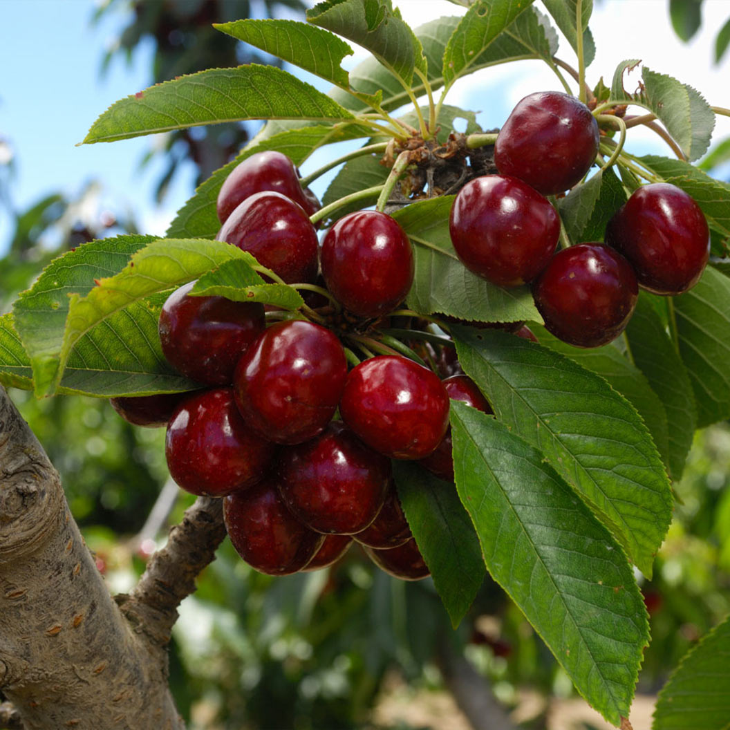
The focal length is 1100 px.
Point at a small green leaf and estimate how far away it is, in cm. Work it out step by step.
Position in the image: (214, 103)
Edge pixels: (92, 125), (343, 107)
Span in pixels = sqrt((343 - 92)^2 + (125 - 107)^2) = 252 px
Physical span: about 6.7 cm
Distance from the camera = focal length * physical span / span in pixels = 1100 * 6.7 / 252 = 29.2 cm
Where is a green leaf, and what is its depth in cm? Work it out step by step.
Position in the image: (553, 560)
Edge pixels: (457, 402), (632, 697)
Span in pixels = sqrt((632 - 457)^2 + (697 - 402)^2) = 343 px
Physical span: about 7.5 cm
Distance from the camera = focal length * physical span / span in pixels = 1100 * 7.5 / 343 = 24.1 cm
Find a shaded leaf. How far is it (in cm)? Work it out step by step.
Position in the image: (576, 433)
Edge pixels: (469, 328), (666, 528)
Span in pixels = sqrt((666 - 469)^2 + (528 - 328)^2) = 281 px
Physical span: about 6.6 cm
Distance from the camera = focal length * physical span / span in pixels = 1100 * 6.6 / 281 = 25.8 cm
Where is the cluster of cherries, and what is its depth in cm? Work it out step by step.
Position in the image: (384, 394)
Edge pixels: (173, 478), (660, 184)
Span in pixels = sqrt((660 - 173)^2 + (478 - 184)^2) = 569 px
Physical span: about 13.0 cm
Distance from the camera = focal length * physical span / span in pixels = 1100 * 13.0 / 569 = 25.1 cm
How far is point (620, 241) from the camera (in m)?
0.269
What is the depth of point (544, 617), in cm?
23.4
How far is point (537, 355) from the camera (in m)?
0.266
